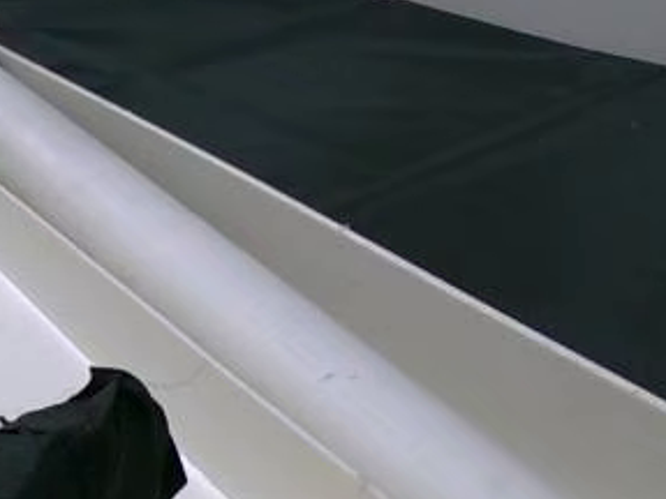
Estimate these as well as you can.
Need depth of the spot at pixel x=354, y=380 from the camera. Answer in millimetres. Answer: about 190mm
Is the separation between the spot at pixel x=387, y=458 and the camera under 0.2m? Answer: yes
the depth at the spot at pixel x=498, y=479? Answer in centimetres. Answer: about 16.4cm
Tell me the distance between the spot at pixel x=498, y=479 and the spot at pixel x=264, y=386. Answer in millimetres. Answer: about 56mm
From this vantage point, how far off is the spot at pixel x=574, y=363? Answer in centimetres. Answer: about 18.4cm
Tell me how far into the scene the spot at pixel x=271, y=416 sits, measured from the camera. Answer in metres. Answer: about 0.183m
